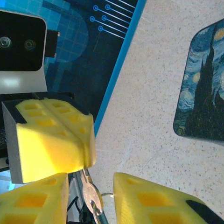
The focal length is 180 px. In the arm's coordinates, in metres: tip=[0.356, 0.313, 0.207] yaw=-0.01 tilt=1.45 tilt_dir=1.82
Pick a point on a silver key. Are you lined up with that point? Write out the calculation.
Silver key: at (92, 195)
Where the gripper would land if lowered straight down: (90, 181)
Offset right in the picture ≈ -0.003 m
Offset up in the picture ≈ -0.005 m
Picture right, in the arm's axes = (cos(yaw), sin(yaw)) = (cos(-0.01), sin(-0.01)) = (1.000, -0.010)
Picture up, in the arm's axes = (-sin(yaw), cos(yaw)) = (0.010, 1.000)
Move = offset right * picture right + offset up * picture up = -0.003 * (1.000, -0.010) + (-0.005) * (0.010, 1.000) = (-0.003, -0.005) m
Goal = tip + move = (0.356, 0.313) + (-0.003, -0.005) = (0.353, 0.308) m
Length of the move = sqrt((-0.003)^2 + (-0.005)^2) = 0.006 m
Lined up (within 0.02 m)? 0.006 < 0.02, so yes
